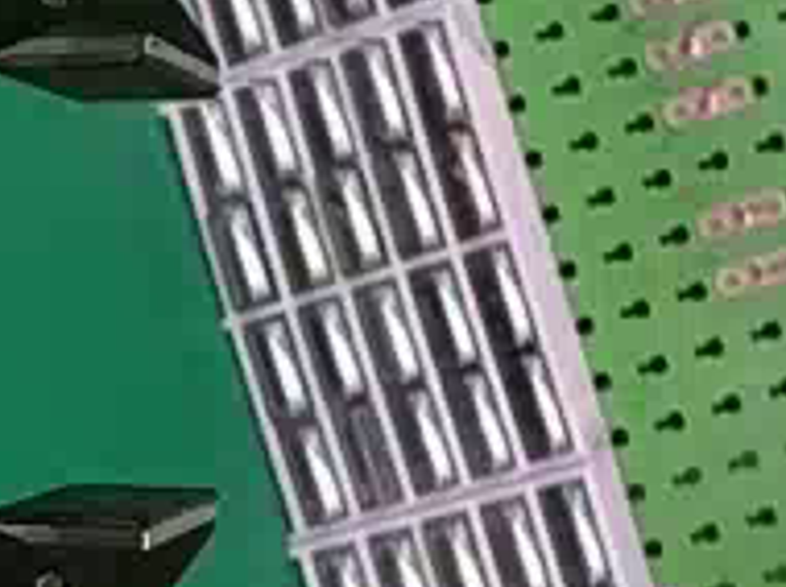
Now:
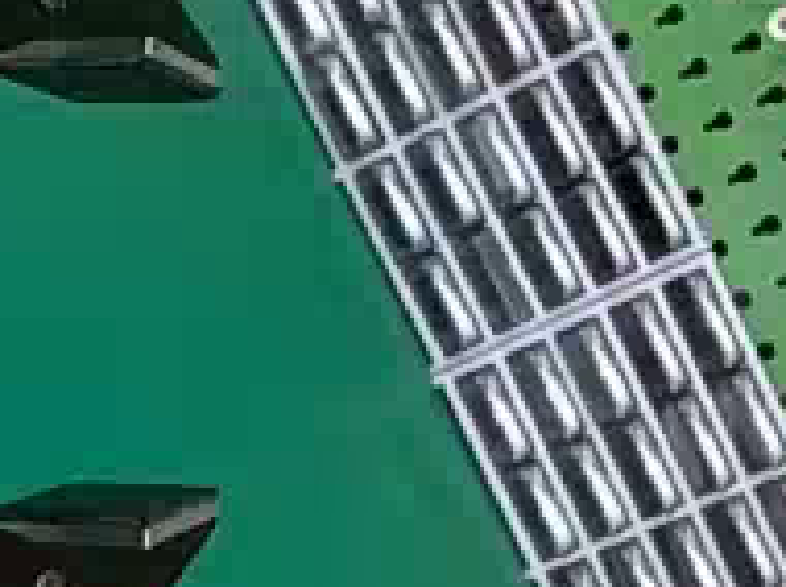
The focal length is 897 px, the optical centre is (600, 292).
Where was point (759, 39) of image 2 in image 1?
[687, 234]
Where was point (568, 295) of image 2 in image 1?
[441, 484]
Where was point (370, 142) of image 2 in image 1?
[263, 297]
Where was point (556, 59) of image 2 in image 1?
[463, 244]
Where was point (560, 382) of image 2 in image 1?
[419, 574]
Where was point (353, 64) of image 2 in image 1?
[259, 215]
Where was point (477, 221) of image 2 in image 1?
[360, 394]
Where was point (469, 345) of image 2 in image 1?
[332, 519]
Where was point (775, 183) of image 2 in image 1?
[686, 380]
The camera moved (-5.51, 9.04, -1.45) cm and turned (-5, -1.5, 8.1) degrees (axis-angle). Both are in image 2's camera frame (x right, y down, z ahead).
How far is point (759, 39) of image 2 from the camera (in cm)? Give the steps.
Same point in image 1: (687, 234)
Lens distortion: small
Corrected for the turn = (687, 234) rotated by (5, 1.5, -8.1) degrees = (697, 141)
Shift in y = 141 − 39 = 102 px
Pixels from centre = 141 − 292 = -151 px
Depth = (focal length × move down − pixels from centre × move ahead) / shift = (897 × 9.04 − (-151) × (-1.45)) / 102 = (8108.88 − 218.95) / 102 = 7889.93 / 102 = 77.4 cm
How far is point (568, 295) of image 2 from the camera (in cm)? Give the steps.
Same point in image 1: (441, 484)
Lens distortion: small
Corrected for the turn = (441, 484) rotated by (5, 1.5, -8.1) degrees = (490, 421)
Shift in y = 421 − 295 = 126 px
Pixels from centre = 421 − 292 = 129 px
Depth = (focal length × move down − pixels from centre × move ahead) / shift = (897 × 9.04 − 129 × (-1.45)) / 126 = (8108.88 − (-187.05)) / 126 = 8295.93 / 126 = 65.8 cm
